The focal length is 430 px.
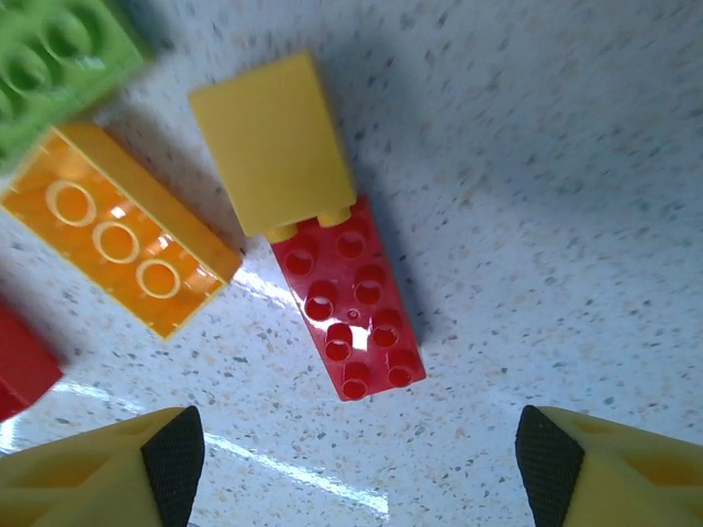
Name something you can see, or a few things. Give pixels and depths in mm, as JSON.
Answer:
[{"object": "red brick", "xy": [350, 314], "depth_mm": 138}]

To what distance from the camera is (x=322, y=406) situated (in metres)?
0.18

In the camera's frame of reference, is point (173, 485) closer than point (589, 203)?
Yes

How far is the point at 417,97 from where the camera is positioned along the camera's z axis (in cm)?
13.1

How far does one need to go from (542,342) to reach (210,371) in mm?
129

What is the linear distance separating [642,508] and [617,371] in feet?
0.43

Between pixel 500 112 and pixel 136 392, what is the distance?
17.2 cm

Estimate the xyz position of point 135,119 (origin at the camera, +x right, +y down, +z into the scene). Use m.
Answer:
(-0.069, -0.047, 0.135)

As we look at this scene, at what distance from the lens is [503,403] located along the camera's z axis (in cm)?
17.3

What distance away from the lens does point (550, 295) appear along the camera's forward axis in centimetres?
15.5

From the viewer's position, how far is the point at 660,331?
0.524 feet

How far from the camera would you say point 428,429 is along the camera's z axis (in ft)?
0.59

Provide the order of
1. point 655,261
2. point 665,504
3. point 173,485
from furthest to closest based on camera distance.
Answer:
point 655,261 > point 173,485 > point 665,504

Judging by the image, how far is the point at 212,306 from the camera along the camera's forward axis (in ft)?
0.52

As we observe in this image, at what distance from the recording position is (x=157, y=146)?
13.8 cm

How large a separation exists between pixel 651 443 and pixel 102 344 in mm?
176

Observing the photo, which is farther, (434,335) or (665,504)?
(434,335)

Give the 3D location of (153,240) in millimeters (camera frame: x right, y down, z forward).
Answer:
(-60, -8, 129)
